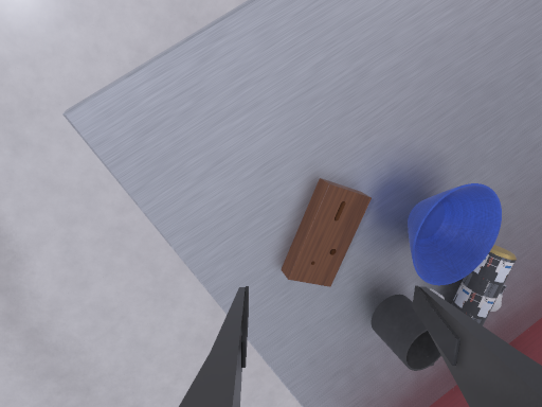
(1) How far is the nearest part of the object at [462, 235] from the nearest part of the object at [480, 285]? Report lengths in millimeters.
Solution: 58 millimetres
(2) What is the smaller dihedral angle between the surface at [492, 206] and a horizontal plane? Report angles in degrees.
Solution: 58 degrees
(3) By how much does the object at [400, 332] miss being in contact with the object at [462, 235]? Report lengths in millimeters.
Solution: 55 millimetres
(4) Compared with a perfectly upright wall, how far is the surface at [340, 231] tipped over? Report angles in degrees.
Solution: 90 degrees
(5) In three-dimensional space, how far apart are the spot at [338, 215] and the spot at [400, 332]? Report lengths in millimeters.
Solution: 201 millimetres
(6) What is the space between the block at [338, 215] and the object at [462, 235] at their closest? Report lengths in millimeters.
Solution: 64 millimetres
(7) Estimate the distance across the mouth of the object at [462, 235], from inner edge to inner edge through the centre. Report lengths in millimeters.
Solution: 138 millimetres
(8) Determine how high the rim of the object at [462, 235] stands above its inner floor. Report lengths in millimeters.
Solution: 57 millimetres
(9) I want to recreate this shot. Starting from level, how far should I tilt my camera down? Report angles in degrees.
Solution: 60 degrees
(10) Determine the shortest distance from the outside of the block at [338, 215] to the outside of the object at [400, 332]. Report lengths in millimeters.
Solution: 122 millimetres
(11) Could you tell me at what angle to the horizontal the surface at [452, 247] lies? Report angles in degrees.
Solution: 55 degrees
